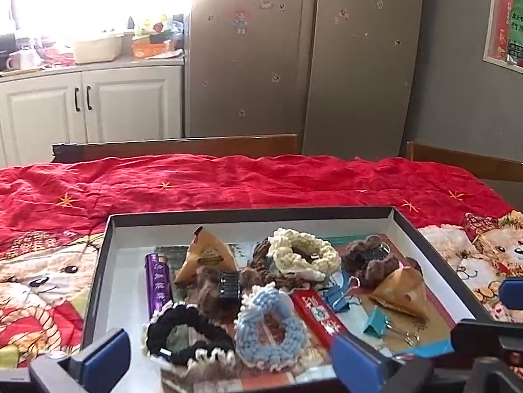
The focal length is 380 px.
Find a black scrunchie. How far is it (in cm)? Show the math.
Pixel: (181, 314)
Edge pixels: (146, 347), (214, 324)
Span in pixels = √((214 − 146)² + (347 − 324)²) = 72 px
Actual span ≈ 5.3 cm
Depth = focal length × actual span ÷ span in pixels = 380 × 5.3 ÷ 72 = 28.0 cm
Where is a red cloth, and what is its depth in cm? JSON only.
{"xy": [58, 198], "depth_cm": 46.1}
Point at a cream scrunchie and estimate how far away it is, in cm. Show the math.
Pixel: (291, 262)
Edge pixels: (270, 246), (340, 265)
Span in pixels = √((340 − 270)² + (265 − 246)²) = 73 px
Actual span ≈ 6.5 cm
Depth = focal length × actual span ÷ span in pixels = 380 × 6.5 ÷ 73 = 33.8 cm
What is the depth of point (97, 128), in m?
1.63
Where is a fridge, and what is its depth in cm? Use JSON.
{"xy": [306, 13], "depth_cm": 117.0}
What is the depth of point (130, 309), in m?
0.31
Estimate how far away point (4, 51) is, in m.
1.47
